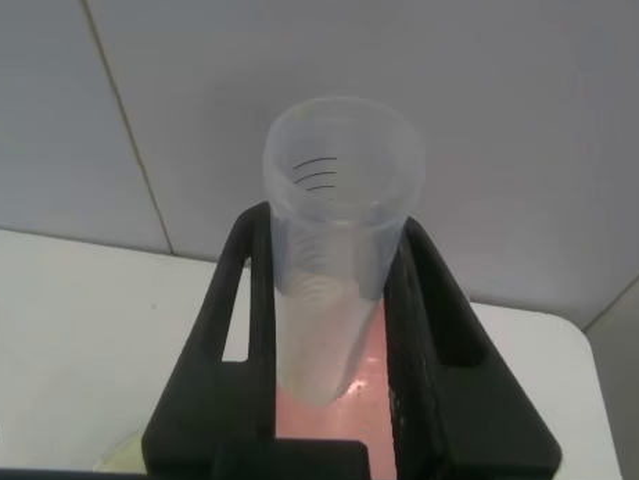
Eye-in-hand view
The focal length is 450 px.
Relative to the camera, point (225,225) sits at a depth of 15.6 inches.
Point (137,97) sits 11.8 inches from the camera.
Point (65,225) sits 17.0 inches from the camera.
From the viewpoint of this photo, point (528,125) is 10.9 inches away.
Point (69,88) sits 11.8 inches from the camera.
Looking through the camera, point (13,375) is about 14.1 inches away.
